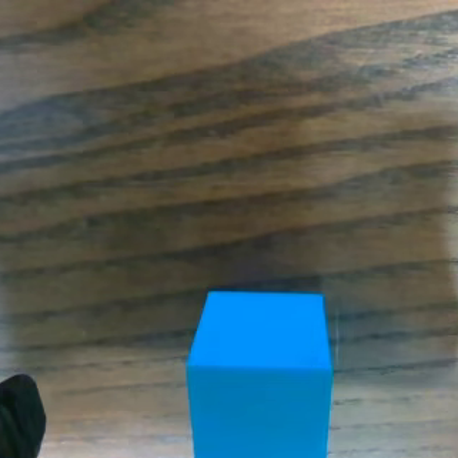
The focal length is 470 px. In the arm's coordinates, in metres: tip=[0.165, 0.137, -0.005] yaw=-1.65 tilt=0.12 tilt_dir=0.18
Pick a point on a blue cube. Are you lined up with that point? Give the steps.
Blue cube: at (260, 358)
Going straight down, the gripper lands at: (264, 405)
Gap right in the image ≈ 0.000 m
Gap up in the image ≈ 0.018 m
Image right, in the arm's axes = (cos(yaw), sin(yaw)) = (cos(-1.65), sin(-1.65)) = (-0.079, -0.997)
Image up, in the arm's axes = (-sin(yaw), cos(yaw)) = (0.997, -0.079)
Move = gap right × image right + gap up × image up = 0.000 × (-0.079, -0.997) + 0.018 × (0.997, -0.079) = (0.018, -0.001) m
New position = tip + move = (0.165, 0.137) + (0.018, -0.001) = (0.183, 0.136) m
Distance to move = √(0.018² + (-0.001)²) = 0.018 m
Lined up (within 0.02 m)? 0.018 < 0.02, so yes
